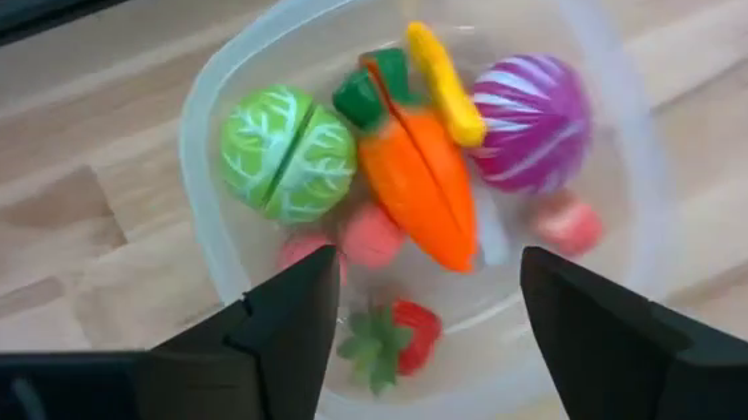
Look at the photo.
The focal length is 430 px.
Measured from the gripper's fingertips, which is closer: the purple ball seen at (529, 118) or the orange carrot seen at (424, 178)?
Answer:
orange carrot
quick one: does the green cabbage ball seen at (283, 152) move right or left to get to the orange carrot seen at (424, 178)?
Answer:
right
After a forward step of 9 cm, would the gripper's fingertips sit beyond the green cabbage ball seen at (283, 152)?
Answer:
yes
